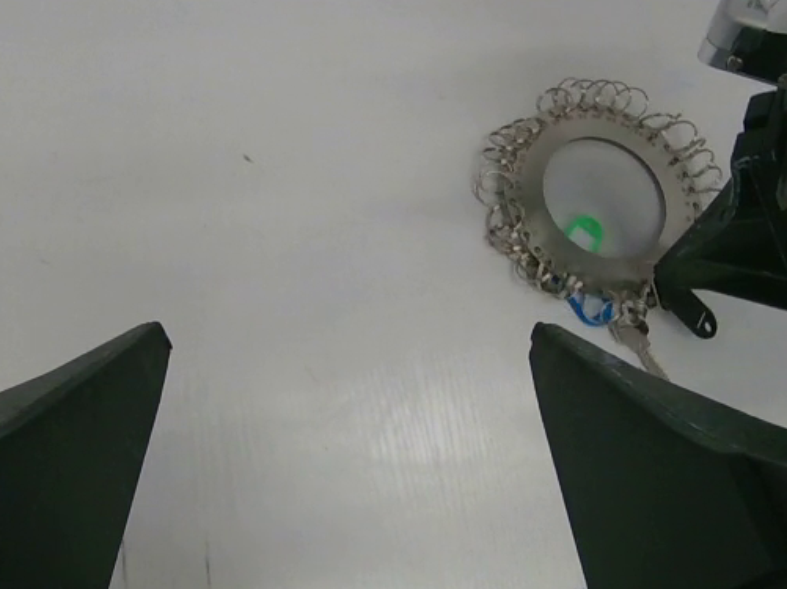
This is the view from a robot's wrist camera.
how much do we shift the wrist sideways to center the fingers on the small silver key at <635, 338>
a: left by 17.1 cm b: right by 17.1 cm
b: right by 17.1 cm

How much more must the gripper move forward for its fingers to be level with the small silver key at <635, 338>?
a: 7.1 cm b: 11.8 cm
b: 11.8 cm

